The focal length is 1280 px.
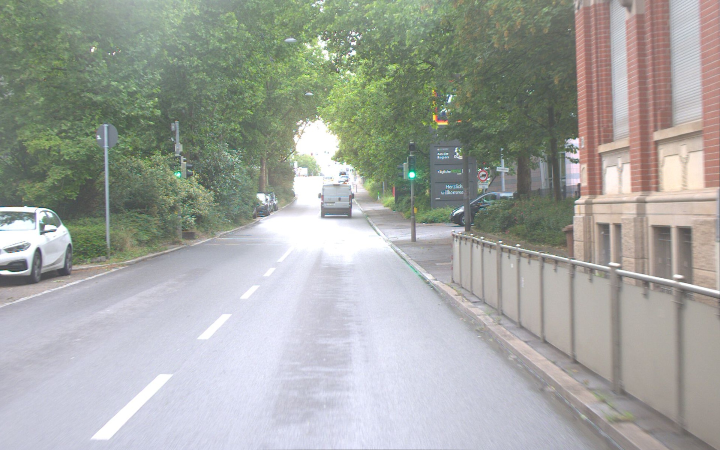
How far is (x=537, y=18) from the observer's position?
25.7m

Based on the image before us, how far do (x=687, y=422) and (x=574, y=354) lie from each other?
13.8 feet

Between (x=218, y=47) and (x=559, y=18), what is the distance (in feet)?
86.6

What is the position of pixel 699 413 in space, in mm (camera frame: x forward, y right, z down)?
(7442, 1978, 1111)

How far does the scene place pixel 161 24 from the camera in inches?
1432

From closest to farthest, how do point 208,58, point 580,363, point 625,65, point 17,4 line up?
point 580,363 → point 625,65 → point 17,4 → point 208,58

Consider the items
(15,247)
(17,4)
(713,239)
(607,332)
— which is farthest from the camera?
(17,4)

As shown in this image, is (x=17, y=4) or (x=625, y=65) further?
(x=17, y=4)

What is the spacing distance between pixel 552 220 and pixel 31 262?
16921 mm

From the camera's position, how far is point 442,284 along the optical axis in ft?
78.2

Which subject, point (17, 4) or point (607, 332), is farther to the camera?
point (17, 4)

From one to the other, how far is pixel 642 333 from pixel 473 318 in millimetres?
9606

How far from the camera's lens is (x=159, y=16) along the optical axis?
109 ft

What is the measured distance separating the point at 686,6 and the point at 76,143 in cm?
1709

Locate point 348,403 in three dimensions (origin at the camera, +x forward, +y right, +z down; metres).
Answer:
(9.70, -0.06, 1.37)

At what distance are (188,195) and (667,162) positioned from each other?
24.3 metres

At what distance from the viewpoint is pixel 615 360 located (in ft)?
32.0

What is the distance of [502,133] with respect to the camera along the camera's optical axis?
1682 inches

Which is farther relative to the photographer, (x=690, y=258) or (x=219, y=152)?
(x=219, y=152)

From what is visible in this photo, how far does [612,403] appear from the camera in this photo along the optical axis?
895 centimetres

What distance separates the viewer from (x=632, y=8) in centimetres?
2062

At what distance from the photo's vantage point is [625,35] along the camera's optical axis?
2111cm

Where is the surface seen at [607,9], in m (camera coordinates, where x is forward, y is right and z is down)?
(21.23, 4.13, -3.46)
